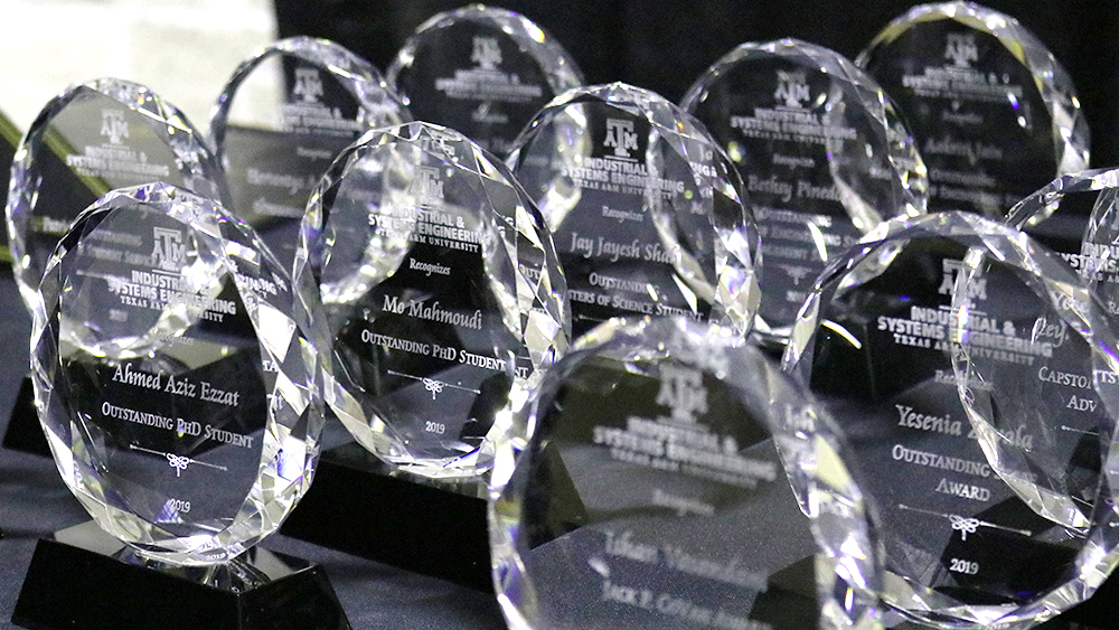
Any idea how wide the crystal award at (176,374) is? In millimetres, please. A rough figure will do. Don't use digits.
one hundred fourteen millimetres
